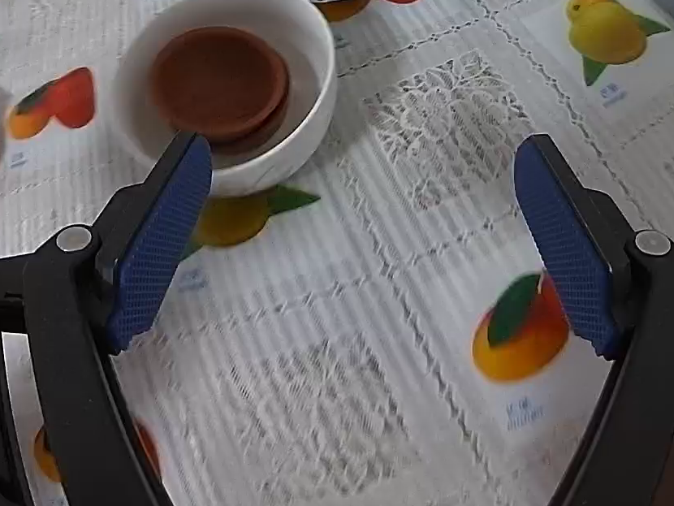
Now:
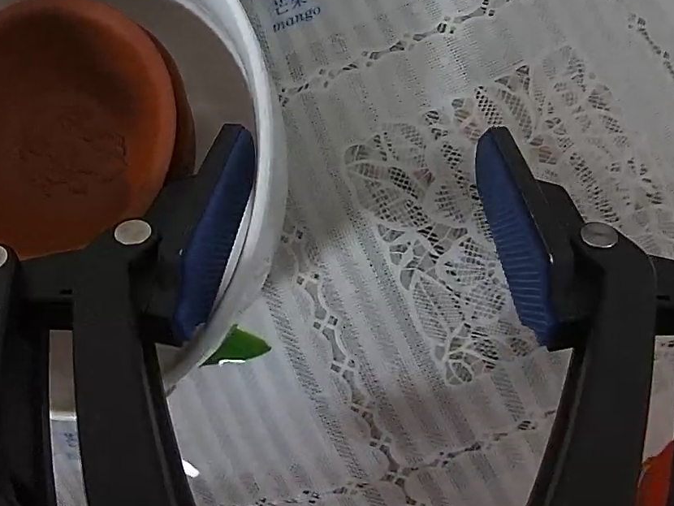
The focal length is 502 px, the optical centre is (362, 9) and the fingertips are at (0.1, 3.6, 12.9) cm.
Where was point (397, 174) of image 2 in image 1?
[387, 108]
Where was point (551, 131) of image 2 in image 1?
[462, 86]
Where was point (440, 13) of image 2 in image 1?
[410, 41]
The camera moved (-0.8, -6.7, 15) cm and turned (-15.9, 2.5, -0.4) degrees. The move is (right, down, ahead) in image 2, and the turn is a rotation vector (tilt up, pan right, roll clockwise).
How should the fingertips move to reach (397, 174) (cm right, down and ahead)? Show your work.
In image 1: (387, 108)
Lens distortion: small
With the camera's turn undone = (387, 108) rotated by (15.9, -2.5, 0.4) degrees = (365, -33)
Parallax in y = -33 - 174 = -207 px
Pixels from centre = -33 - 9 = -42 px
Depth = (focal length · move down - pixels from centre · move ahead) / parallax = (502 · (-6.7) - (-42) · 15) / (-207) = (-3363.4 - (-630)) / (-207) = -2733.4 / (-207) = 13.2 cm
Right of the camera ≈ 0.9 cm
Down from the camera ≈ 4.5 cm
Offset = (right, down, depth) - fingertips = (0.9, 4.5, 13.2) - (0.1, 3.6, 12.9) = (0.8, 0.9, 0.3) cm
Between the fingers? yes
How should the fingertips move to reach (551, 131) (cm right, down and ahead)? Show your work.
In image 1: (462, 86)
Lens distortion: large, but it mostly cancels out here
With the camera's turn undone = (462, 86) rotated by (15.9, -2.5, 0.4) degrees = (439, -54)
Parallax in y = -54 - 131 = -185 px
Pixels from centre = -54 - 9 = -63 px
Depth = (focal length · move down - pixels from centre · move ahead) / parallax = (502 · (-6.7) - (-63) · 15) / (-185) = (-3363.4 - (-945)) / (-185) = -2418.4 / (-185) = 13.1 cm
Right of the camera ≈ 5.3 cm
Down from the camera ≈ 3.4 cm
Offset = (right, down, depth) - fingertips = (5.3, 3.4, 13.1) - (0.1, 3.6, 12.9) = (5.2, -0.2, 0.2) cm
Between the fingers? no
